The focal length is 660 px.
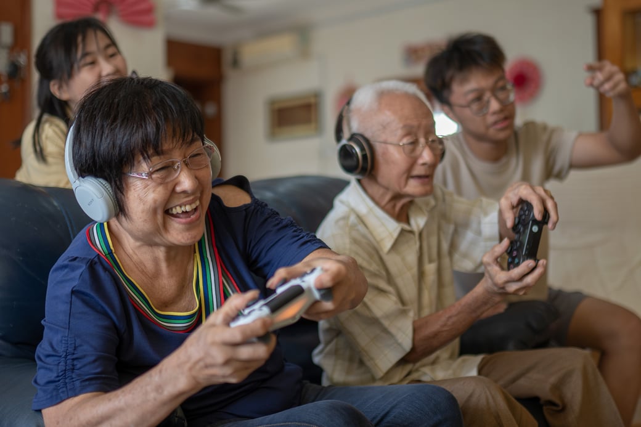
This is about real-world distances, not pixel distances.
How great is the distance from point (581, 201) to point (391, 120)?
1.59 metres

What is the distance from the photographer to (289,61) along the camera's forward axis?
7.47 metres

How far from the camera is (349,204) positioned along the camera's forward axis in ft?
5.42

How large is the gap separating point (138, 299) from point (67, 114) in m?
1.11

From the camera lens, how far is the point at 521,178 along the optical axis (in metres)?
2.17

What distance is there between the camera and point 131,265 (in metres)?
1.16

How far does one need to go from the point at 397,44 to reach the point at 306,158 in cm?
162

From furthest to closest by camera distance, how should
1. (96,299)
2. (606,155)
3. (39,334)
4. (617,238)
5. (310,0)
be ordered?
(310,0)
(617,238)
(606,155)
(39,334)
(96,299)

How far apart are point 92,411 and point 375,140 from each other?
955mm

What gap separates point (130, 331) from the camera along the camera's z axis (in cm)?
110

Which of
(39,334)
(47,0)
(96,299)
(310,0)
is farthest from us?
(310,0)

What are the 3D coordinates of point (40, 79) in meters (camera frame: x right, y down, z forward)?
(-0.86, -0.41, 2.04)

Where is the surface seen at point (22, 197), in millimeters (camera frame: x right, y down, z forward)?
(-641, -34, 1427)

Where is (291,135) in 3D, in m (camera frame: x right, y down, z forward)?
(-0.32, -0.87, 7.43)

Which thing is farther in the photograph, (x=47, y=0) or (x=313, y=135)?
(x=313, y=135)

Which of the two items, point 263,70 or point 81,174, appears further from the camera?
point 263,70

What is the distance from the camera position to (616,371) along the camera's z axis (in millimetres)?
1906

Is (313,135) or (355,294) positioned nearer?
(355,294)

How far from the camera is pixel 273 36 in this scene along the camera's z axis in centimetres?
745

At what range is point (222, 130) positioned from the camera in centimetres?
827

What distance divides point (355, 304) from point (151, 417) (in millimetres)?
406

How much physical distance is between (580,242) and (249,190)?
1.97 meters

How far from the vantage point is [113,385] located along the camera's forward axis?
3.35 feet
